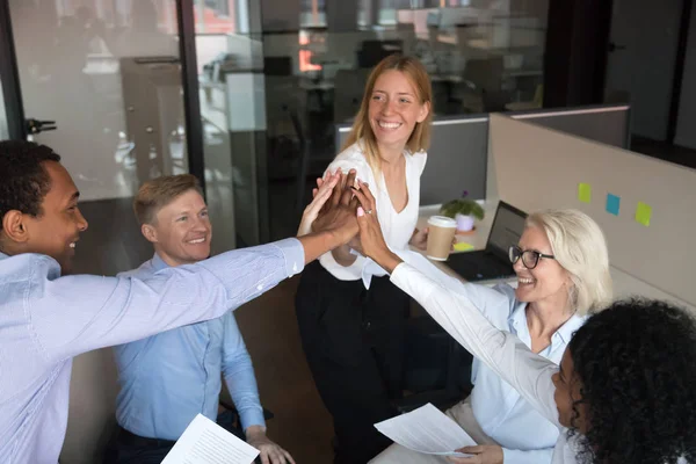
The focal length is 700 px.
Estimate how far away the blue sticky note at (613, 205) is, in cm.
285.7
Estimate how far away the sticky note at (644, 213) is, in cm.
270.1
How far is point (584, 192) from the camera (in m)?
3.01
